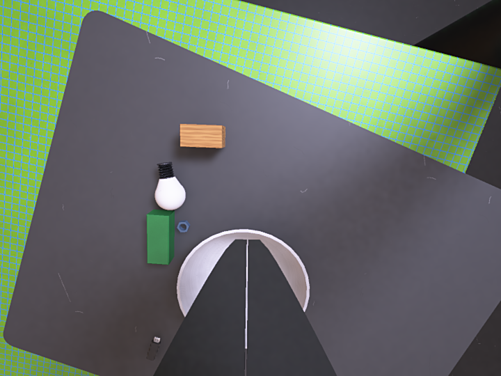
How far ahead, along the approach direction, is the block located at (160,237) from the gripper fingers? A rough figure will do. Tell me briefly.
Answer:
Estimated 5 inches.
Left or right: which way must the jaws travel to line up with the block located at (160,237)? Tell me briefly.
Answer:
For the block located at (160,237), it's left.
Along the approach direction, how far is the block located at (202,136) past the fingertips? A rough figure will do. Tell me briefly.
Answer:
About 5 inches.
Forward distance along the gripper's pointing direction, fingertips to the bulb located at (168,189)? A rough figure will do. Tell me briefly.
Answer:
Something like 5 inches.
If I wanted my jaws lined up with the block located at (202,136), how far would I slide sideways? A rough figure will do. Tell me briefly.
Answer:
Roughly 2 inches left.
